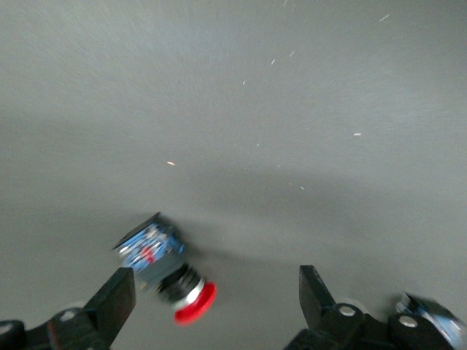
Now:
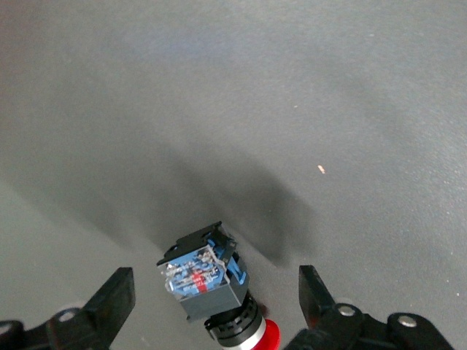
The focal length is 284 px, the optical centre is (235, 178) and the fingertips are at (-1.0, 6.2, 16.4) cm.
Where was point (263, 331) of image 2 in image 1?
[202, 287]
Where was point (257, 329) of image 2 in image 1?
[196, 286]
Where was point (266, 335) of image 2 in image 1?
[205, 291]
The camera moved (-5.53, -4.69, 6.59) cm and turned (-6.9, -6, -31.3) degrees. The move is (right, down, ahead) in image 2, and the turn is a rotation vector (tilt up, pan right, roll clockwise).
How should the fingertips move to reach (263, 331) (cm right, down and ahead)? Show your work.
Same point in image 1: (202, 287)
Lens distortion: small
With the camera's turn undone = (202, 287) rotated by (6.9, 6, 31.3) degrees = (191, 226)
Parallax in y = 226 - 331 = -105 px
Pixels from centre = 226 - 178 = 48 px
Depth = (focal length * move down - pixels from centre * move ahead) / parallax = (284 * (-4.69) - 48 * 6.59) / (-105) = (-1331.96 - 316.32) / (-105) = -1648.28 / (-105) = 15.7 cm
Right of the camera ≈ 1.6 cm
Down from the camera ≈ 8.6 cm
From the fingertips = (right, down, depth) - fingertips = (1.6, 8.6, 15.7) - (-1.0, 6.2, 16.4) = (2.6, 2.4, -0.7) cm
Between the fingers? no
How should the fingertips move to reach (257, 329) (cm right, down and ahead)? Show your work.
Same point in image 1: (196, 286)
Lens distortion: small
With the camera's turn undone = (196, 286) rotated by (6.9, 6, 31.3) degrees = (186, 222)
Parallax in y = 222 - 329 = -107 px
Pixels from centre = 222 - 178 = 44 px
Depth = (focal length * move down - pixels from centre * move ahead) / parallax = (284 * (-4.69) - 44 * 6.59) / (-107) = (-1331.96 - 289.96) / (-107) = -1621.92 / (-107) = 15.2 cm
Right of the camera = (x - centre x) * depth / focal length = (257 - 235) * 15.2 / 284 = 1.2 cm
Down from the camera = (y - centre y) * depth / focal length = (329 - 178) * 15.2 / 284 = 8.1 cm
From the fingertips = (right, down, depth) - fingertips = (1.2, 8.1, 15.2) - (-1.0, 6.2, 16.4) = (2.2, 1.9, -1.2) cm
Between the fingers? no
